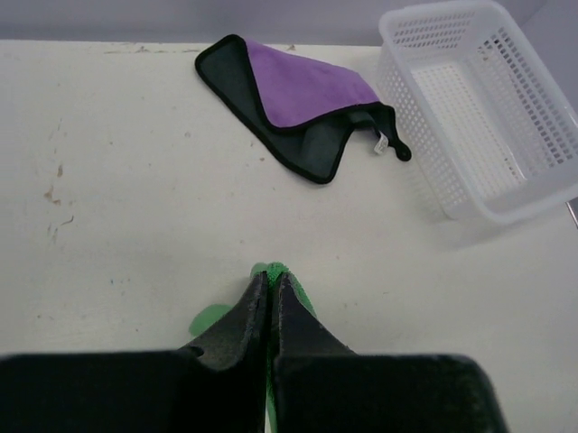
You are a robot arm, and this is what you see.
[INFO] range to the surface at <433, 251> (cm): 52.5
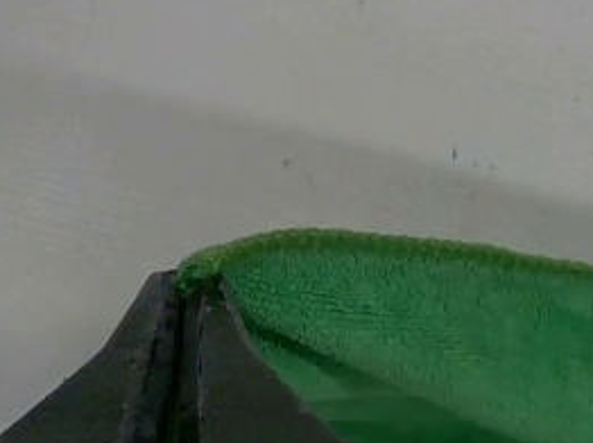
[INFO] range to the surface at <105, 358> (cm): 10.5
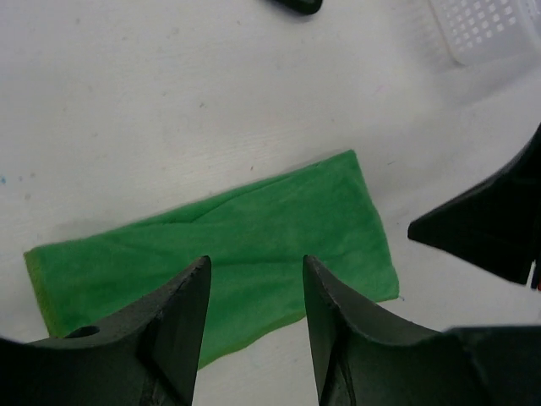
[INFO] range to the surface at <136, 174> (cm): 26.7
